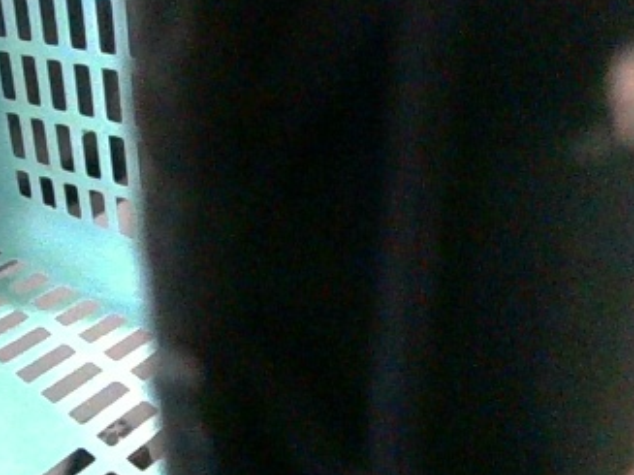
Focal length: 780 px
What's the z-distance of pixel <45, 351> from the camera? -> Approx. 11.2in
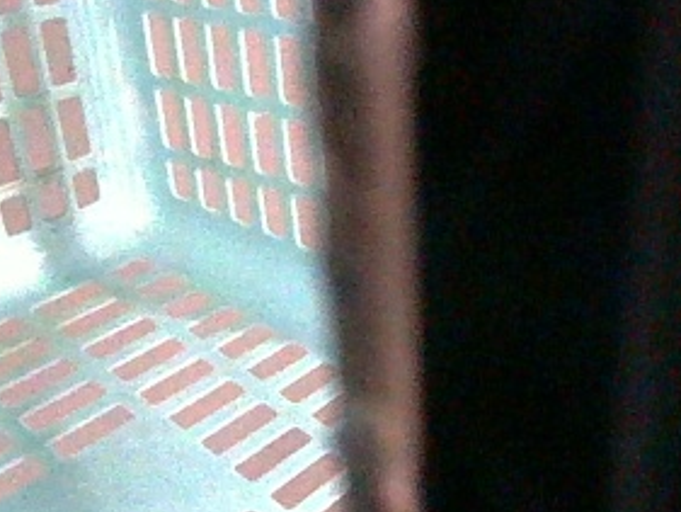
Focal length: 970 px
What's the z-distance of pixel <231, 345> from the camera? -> Approx. 12.1in
